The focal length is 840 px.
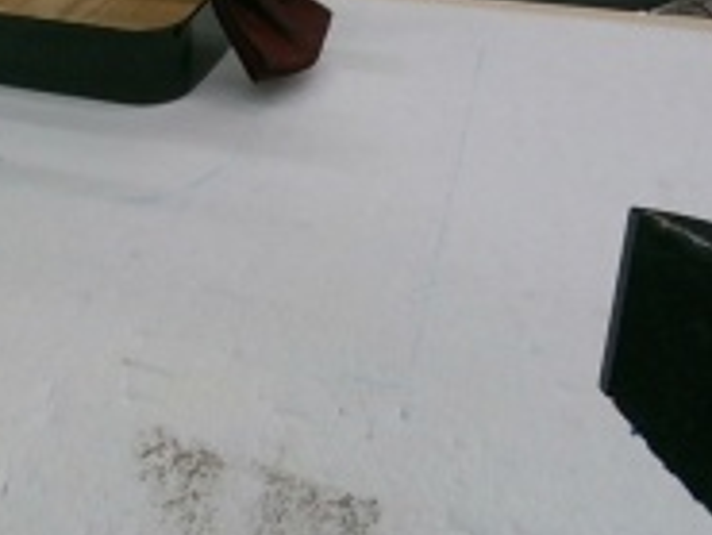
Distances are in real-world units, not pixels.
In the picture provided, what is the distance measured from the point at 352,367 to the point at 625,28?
24.6cm

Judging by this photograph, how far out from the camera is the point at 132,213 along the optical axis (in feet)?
0.81

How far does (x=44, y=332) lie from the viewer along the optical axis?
20.4 cm

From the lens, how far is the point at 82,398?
188 mm

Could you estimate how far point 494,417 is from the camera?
0.20m

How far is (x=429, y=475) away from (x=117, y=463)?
6.6cm

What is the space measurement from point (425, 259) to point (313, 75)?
123mm

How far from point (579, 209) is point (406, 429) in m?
0.11

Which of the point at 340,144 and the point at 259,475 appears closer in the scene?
the point at 259,475

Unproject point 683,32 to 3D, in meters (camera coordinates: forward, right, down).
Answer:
(0.383, 0.135, -0.100)

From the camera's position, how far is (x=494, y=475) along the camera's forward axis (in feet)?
0.61

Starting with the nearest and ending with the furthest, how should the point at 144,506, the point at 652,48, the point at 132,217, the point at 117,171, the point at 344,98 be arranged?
the point at 144,506 → the point at 132,217 → the point at 117,171 → the point at 344,98 → the point at 652,48

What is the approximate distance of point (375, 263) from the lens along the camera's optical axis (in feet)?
0.78

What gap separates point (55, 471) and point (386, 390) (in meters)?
0.08

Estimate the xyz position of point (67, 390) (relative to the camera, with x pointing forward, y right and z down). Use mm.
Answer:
(190, -67, 29)

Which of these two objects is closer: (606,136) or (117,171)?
(117,171)

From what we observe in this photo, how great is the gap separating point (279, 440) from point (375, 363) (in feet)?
0.11

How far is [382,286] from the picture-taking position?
0.23 meters

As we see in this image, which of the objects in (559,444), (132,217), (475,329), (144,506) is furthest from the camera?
(132,217)

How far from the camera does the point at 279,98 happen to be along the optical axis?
316mm

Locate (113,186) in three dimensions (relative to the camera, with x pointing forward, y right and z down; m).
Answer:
(0.260, -0.077, -0.026)

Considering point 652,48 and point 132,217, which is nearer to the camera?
point 132,217

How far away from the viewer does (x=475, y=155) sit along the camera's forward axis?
0.29 meters
